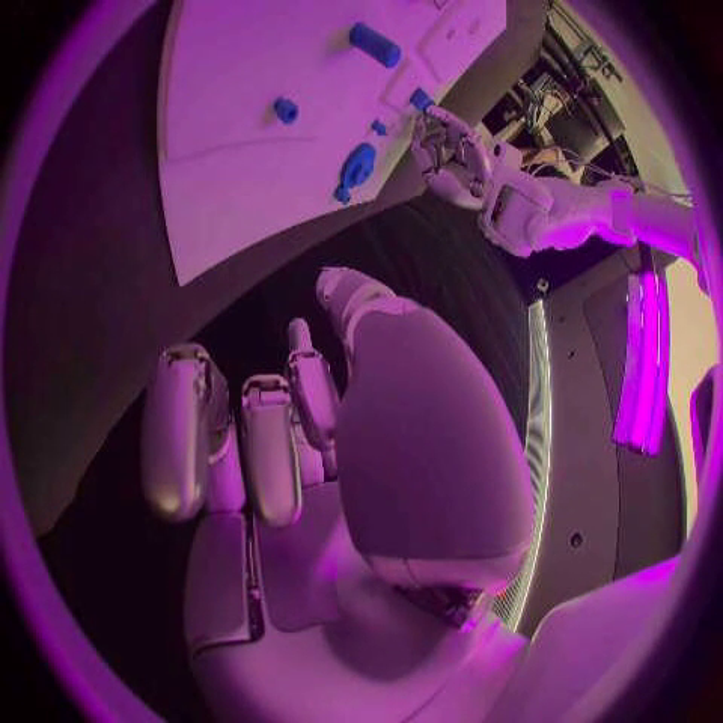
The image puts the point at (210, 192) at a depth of 11.4 cm.
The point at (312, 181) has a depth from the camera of 20.7 cm.
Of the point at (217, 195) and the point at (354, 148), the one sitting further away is the point at (354, 148).
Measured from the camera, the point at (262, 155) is 12.7 cm away.
